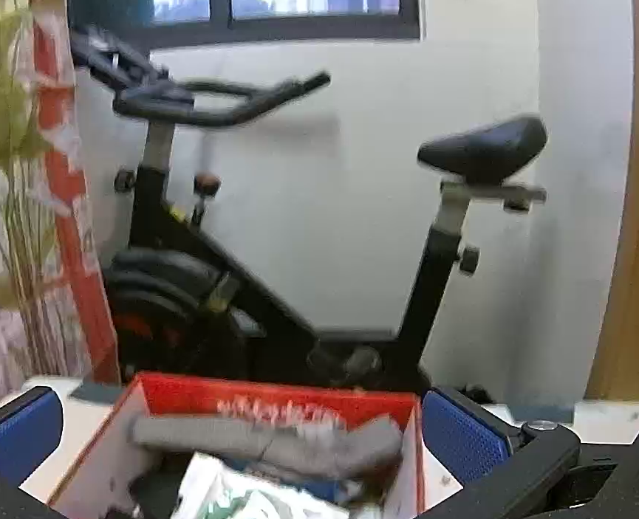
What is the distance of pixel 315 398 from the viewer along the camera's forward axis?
564 mm

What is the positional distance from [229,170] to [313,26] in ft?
1.41

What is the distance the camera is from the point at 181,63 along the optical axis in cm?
127.4

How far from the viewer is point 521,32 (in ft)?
3.72

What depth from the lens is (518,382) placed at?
1303 mm

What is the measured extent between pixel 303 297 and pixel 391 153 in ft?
1.40

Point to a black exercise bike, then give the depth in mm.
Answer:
(262, 301), 1125 mm

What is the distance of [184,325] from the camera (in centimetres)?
113.5

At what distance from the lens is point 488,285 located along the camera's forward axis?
4.444 ft

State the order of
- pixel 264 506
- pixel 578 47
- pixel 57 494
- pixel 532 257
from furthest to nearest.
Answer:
pixel 532 257 > pixel 578 47 > pixel 264 506 > pixel 57 494

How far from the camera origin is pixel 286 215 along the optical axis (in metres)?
1.35

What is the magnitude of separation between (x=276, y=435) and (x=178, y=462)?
12.2 cm

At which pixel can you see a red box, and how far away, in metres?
(269,399), 0.571 metres

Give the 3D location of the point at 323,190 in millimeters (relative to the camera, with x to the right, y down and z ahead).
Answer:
(10, -166, 1320)

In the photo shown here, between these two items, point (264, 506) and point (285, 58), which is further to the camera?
point (285, 58)

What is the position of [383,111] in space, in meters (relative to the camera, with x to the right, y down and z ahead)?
(0.154, -0.342, 1.244)

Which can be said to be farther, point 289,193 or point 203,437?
point 289,193

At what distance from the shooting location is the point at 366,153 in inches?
50.45

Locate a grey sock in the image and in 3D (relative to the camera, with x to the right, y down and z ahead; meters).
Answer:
[261, 443], at (-0.056, 0.188, 0.539)

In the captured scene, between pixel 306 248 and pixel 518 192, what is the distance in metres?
0.57

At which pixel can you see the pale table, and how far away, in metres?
(616, 413), 0.707 metres
